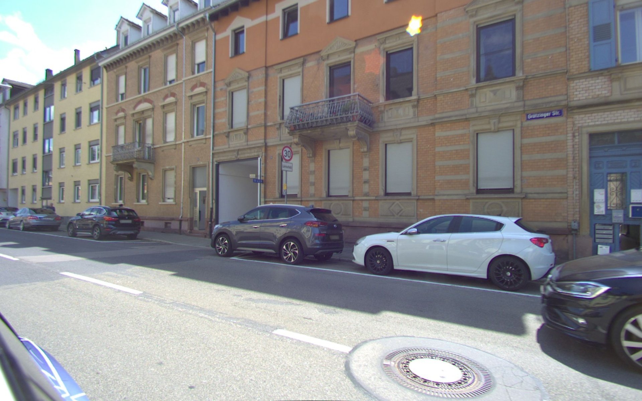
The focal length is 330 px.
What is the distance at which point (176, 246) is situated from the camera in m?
13.3

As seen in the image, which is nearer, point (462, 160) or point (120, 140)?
point (462, 160)

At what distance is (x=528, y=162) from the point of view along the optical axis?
30.6 ft

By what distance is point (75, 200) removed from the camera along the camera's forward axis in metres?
25.8

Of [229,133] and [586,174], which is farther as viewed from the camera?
[229,133]

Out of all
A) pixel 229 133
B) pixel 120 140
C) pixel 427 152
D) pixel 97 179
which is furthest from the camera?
pixel 97 179

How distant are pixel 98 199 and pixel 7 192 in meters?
19.5

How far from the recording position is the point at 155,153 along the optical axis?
19601 mm

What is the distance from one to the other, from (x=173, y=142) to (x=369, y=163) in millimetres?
11902

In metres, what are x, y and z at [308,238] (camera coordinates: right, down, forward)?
(-0.19, 0.99, 8.73)

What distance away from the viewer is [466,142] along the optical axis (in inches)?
402

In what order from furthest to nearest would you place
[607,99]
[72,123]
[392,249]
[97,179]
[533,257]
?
1. [72,123]
2. [97,179]
3. [607,99]
4. [392,249]
5. [533,257]

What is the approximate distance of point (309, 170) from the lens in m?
13.6

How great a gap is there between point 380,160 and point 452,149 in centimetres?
245

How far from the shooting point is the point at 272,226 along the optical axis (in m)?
9.43

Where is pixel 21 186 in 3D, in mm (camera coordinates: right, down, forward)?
(-28589, -1231, 32440)

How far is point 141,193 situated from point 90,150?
7.71 metres

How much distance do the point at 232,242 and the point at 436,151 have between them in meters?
7.06

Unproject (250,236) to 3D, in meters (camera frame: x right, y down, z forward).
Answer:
(-1.93, 1.06, 9.82)

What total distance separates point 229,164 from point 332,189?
6558 mm

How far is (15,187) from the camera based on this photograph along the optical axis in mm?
33319

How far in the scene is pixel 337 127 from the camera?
38.4 feet

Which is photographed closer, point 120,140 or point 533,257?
point 533,257
